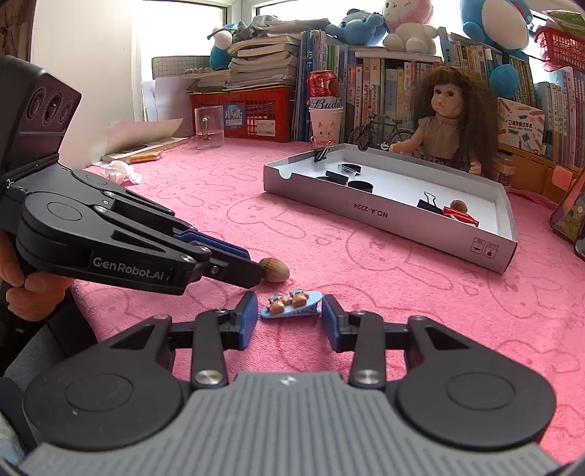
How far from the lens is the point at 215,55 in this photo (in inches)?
27.58

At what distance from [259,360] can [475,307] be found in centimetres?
16.2

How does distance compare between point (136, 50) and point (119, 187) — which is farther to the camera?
point (136, 50)

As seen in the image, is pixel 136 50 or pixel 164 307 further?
pixel 136 50

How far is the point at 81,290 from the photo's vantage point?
7.05 inches

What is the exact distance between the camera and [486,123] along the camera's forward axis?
0.351m

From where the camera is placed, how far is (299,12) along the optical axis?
0.723 meters

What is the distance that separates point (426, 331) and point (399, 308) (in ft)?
0.338

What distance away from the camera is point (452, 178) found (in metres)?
0.388

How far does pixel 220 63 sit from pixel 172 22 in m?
0.264

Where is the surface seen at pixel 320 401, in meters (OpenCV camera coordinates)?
(0.006, 0.035, 0.049)

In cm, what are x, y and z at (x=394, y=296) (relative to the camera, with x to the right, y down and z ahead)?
(7.6, 4.6, 18.5)

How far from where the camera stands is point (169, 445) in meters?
0.034

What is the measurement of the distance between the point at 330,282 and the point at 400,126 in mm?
502

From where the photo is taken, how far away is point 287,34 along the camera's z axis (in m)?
0.548

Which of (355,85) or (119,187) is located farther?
(355,85)

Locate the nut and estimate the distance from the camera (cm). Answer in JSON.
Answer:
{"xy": [276, 270], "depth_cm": 18.9}

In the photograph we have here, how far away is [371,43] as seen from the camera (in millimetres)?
552
